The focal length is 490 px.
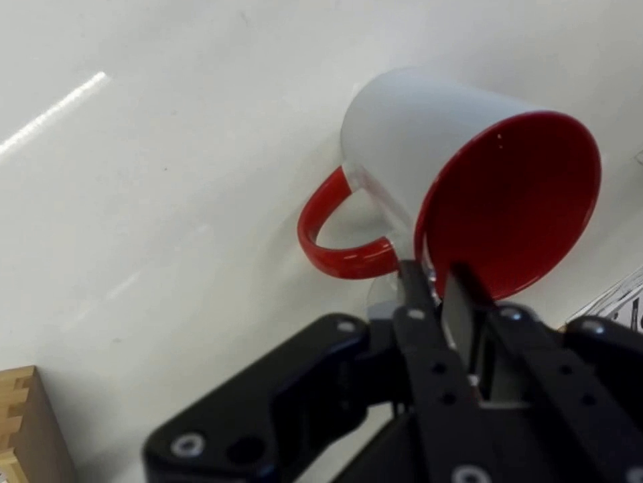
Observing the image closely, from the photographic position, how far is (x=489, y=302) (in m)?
0.134

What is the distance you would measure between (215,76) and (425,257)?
0.138 meters

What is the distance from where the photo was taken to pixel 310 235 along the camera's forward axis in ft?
0.801

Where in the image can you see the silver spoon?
(433, 282)

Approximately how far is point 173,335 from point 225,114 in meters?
0.143

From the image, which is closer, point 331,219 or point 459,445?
point 459,445

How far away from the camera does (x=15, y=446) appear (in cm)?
24.6

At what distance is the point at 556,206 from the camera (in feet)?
0.727

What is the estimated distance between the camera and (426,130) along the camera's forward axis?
0.660ft

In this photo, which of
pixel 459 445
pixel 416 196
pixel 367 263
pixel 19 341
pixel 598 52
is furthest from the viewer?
pixel 598 52

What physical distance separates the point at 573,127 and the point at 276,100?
0.144 metres

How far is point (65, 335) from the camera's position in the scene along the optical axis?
0.289 meters

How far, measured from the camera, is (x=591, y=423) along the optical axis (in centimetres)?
7.9

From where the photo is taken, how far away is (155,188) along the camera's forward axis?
0.862 ft

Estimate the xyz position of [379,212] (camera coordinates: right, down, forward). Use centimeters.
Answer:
(3.7, -1.8, 31.5)

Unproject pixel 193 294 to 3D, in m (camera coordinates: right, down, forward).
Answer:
(-0.077, 0.032, 0.302)

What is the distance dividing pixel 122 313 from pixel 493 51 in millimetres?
264

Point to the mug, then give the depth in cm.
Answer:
(435,135), 19.4 cm

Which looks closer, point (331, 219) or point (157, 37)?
point (157, 37)
